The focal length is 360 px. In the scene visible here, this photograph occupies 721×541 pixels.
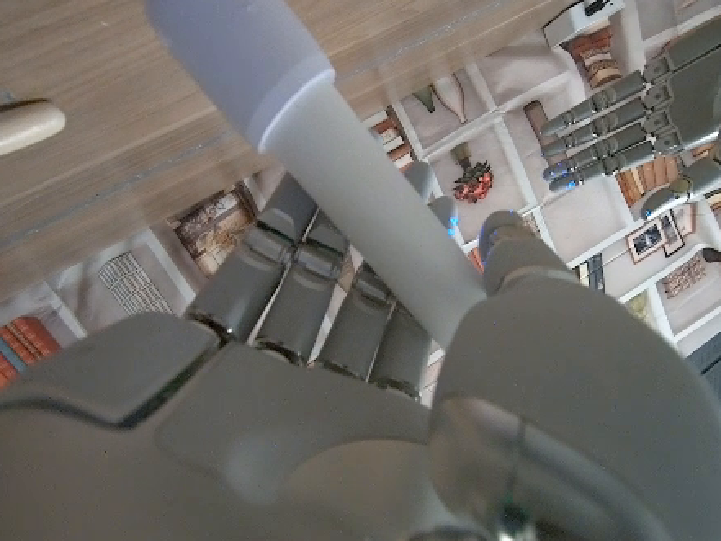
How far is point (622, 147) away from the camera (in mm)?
367

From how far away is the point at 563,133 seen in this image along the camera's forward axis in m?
0.433

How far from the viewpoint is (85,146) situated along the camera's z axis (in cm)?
27.6

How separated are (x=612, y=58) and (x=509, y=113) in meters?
0.297

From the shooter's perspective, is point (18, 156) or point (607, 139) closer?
point (18, 156)

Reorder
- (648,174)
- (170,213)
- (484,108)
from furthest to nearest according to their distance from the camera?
1. (648,174)
2. (484,108)
3. (170,213)

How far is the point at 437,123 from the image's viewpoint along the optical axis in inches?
29.46

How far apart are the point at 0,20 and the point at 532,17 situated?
2.458 ft

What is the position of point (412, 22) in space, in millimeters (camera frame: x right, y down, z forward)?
(55, -238, 390)

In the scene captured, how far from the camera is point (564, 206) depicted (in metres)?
0.816

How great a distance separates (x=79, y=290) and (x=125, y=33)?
1.878 ft

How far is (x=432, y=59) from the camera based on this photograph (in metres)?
0.581

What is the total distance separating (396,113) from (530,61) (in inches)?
12.83

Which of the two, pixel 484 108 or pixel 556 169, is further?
pixel 484 108

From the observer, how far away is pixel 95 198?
1.243 feet

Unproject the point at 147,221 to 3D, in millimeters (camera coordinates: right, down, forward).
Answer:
(-335, -70, 581)

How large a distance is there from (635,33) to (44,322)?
130.8 cm

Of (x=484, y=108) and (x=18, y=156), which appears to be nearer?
(x=18, y=156)

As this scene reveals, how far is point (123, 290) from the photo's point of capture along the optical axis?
0.637 metres

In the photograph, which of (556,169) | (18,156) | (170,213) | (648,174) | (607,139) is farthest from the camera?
(648,174)

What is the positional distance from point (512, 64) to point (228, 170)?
2.060ft

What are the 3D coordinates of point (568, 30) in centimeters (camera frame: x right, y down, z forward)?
(43.8, -46.5, 78.3)

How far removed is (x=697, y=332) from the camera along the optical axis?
921mm
